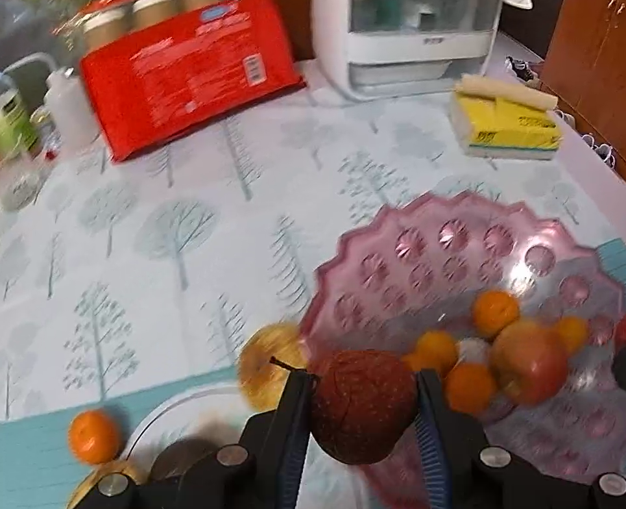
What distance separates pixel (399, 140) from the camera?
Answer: ~19.4 inches
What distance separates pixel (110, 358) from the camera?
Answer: ~12.9 inches
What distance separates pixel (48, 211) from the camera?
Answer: ~17.9 inches
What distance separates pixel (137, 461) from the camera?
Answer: ~10.7 inches
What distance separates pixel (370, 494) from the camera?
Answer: ~10.0 inches
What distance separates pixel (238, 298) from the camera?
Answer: ~14.2 inches
